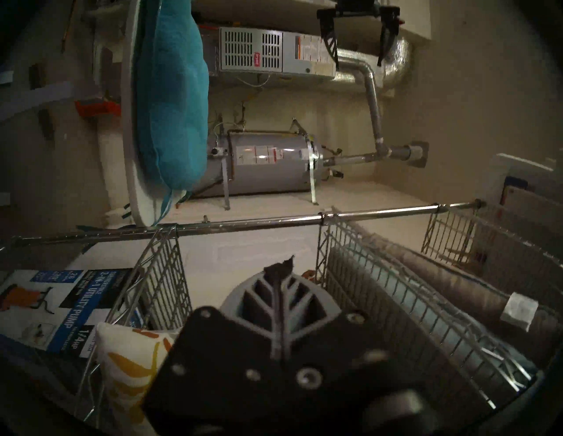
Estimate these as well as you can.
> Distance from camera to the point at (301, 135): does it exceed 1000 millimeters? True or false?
True.
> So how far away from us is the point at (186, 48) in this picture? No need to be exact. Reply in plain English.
Around 389 millimeters.
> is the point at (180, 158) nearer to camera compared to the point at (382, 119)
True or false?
True.
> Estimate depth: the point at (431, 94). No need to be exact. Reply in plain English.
It's roughly 2004 millimeters from the lens.
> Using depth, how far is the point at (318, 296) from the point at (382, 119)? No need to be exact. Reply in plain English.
Just about 3316 millimeters.
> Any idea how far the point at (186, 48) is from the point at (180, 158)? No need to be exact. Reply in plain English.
My estimate is 232 millimeters.
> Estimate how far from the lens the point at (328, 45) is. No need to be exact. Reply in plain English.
Estimated at 365 millimeters.
